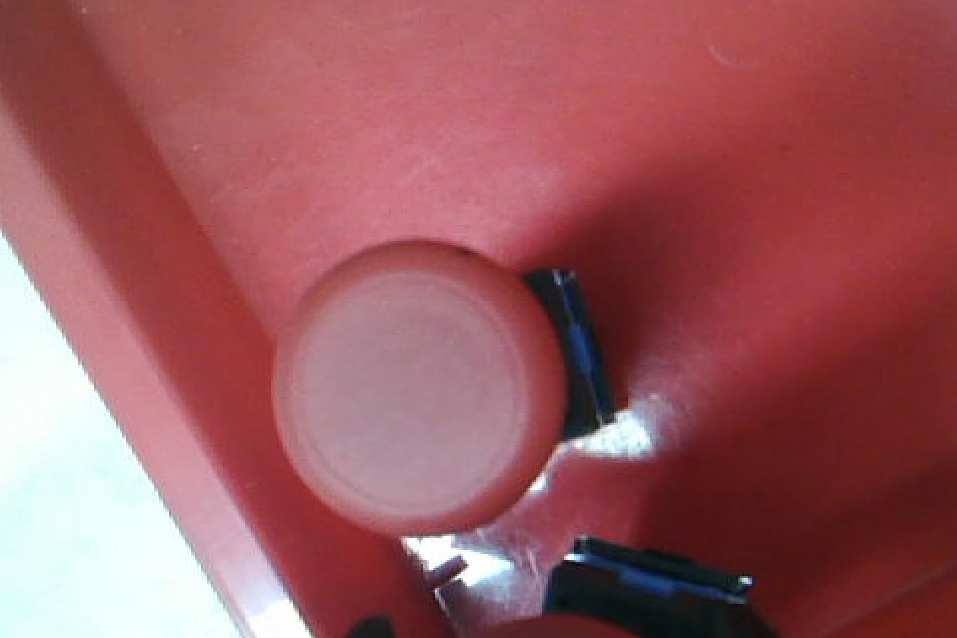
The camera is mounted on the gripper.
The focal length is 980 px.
Measure the width of the red button near (x=421, y=369) from the image. [inches] Answer: about 1.5 inches
